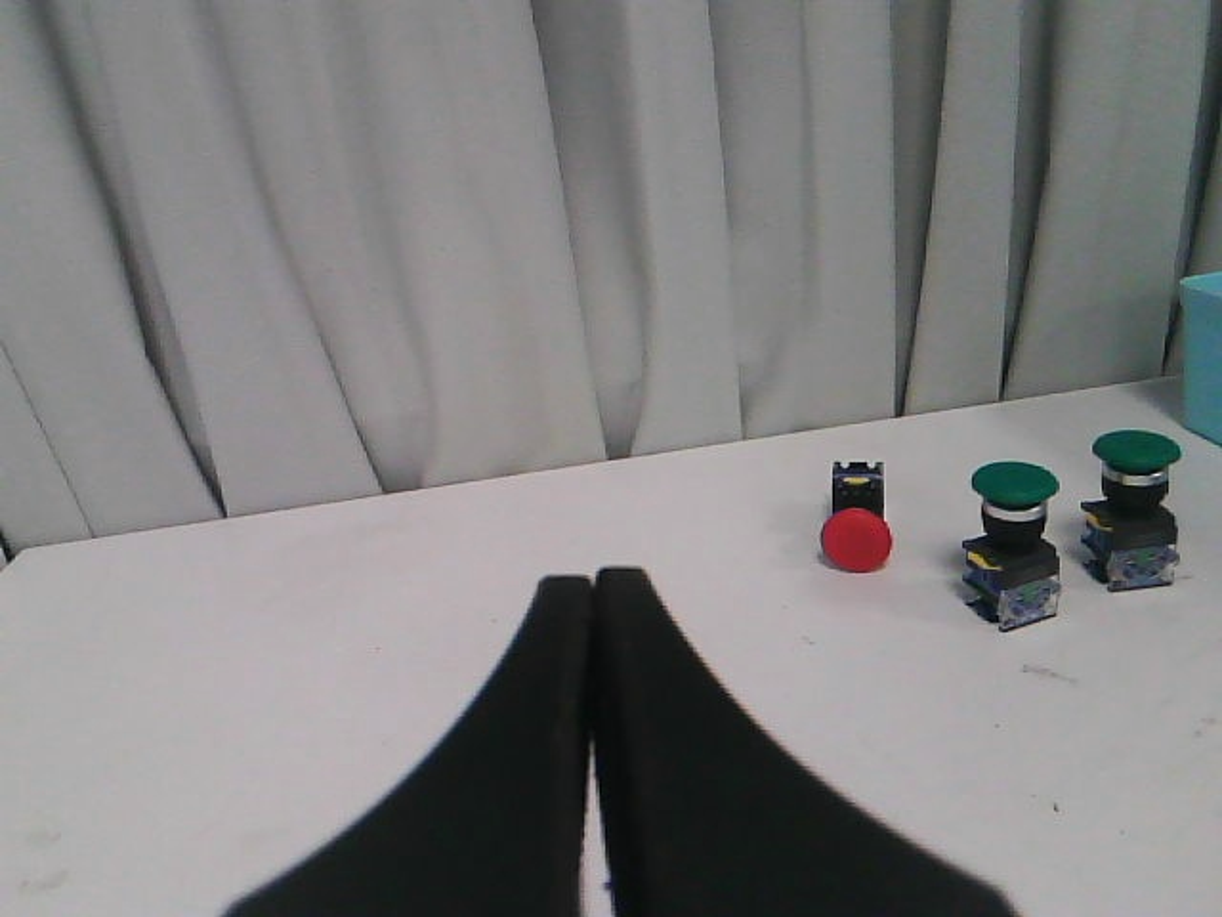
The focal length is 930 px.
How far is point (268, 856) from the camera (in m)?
0.380
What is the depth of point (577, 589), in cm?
11.6
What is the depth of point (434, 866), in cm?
6.2
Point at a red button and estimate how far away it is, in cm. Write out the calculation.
Pixel: (854, 535)
Opposite edges: (821, 540), (890, 540)
Size in pixels = 890 - 821 = 69 px
Actual size ~ 3.7 cm
Distance = focal length * actual size / size in pixels = 930 * 3.7 / 69 = 49.9 cm
